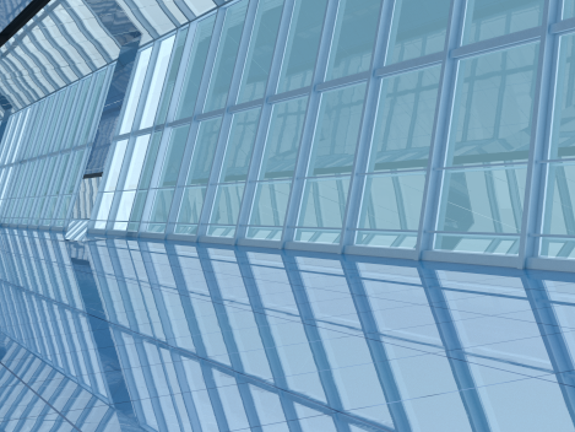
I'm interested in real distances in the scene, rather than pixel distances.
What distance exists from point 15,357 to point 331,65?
30.8 meters

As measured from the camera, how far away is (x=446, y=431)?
179 inches

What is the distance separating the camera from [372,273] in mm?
11308

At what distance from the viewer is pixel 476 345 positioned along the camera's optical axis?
21.2ft

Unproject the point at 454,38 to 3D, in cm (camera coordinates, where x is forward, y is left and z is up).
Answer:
(1260, -200, 200)

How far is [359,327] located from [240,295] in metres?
2.77

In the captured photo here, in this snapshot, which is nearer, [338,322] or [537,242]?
[338,322]

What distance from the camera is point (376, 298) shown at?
9.08 m

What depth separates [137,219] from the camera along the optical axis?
41.3 m

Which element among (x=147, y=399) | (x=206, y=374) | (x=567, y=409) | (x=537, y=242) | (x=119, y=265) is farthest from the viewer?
(x=119, y=265)

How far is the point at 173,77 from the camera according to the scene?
1662 inches

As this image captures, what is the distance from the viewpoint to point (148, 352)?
7209 millimetres

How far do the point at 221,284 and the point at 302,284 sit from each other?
104cm

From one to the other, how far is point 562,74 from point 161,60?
949 inches

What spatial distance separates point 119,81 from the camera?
975 inches

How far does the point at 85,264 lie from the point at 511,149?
27.8 metres

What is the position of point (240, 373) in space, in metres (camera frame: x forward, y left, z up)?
(6.20, 0.24, -0.77)

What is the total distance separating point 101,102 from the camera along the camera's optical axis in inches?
1227

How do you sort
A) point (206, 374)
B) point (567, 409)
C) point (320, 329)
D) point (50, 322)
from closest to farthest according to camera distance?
point (567, 409) < point (206, 374) < point (320, 329) < point (50, 322)

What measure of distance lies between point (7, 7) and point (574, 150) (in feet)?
105

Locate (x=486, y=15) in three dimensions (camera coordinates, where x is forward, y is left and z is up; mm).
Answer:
(41672, -7962, 7560)

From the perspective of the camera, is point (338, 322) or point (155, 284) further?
point (155, 284)

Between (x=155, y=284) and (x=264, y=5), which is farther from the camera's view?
(x=264, y=5)
